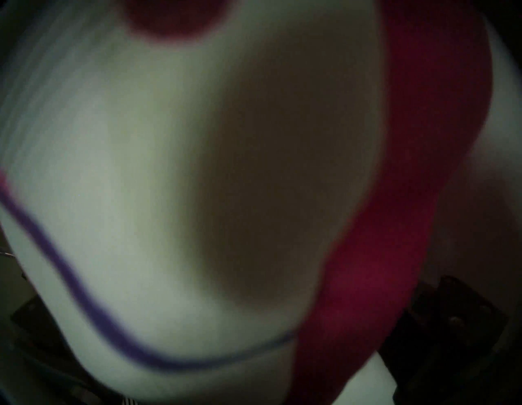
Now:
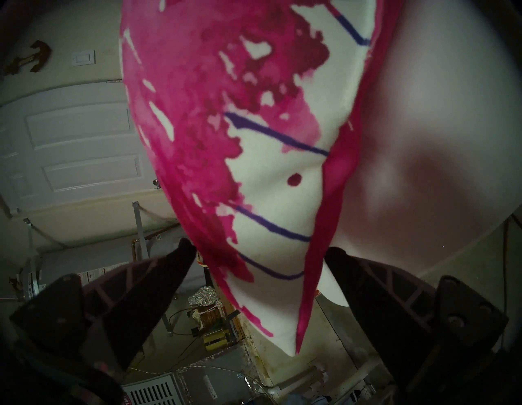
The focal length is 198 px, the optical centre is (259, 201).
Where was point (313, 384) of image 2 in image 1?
out of view
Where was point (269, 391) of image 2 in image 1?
out of view
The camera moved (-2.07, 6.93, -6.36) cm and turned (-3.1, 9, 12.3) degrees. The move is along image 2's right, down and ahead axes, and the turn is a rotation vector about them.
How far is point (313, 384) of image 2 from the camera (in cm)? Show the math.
Match in image 1: out of view, so can't triangulate
Depth by eye: about 99.1 cm
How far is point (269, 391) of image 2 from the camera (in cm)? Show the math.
Match in image 1: out of view, so can't triangulate
Depth by eye: about 94.7 cm
